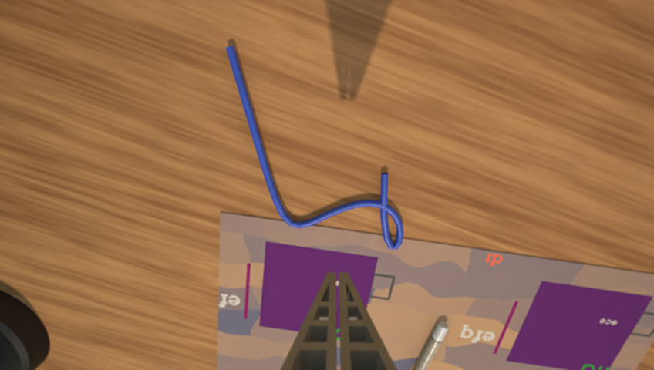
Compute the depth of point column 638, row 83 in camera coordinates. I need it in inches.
Close to 6.6 in.
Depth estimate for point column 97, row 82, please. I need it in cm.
Looks like 18.1 cm.
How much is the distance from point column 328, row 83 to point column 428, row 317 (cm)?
Just about 17.9 cm.
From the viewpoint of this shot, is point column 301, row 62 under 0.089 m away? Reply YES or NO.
NO
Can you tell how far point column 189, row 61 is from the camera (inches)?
Looks like 6.9 in.
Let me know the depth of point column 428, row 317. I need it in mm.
It's roughly 227 mm from the lens.
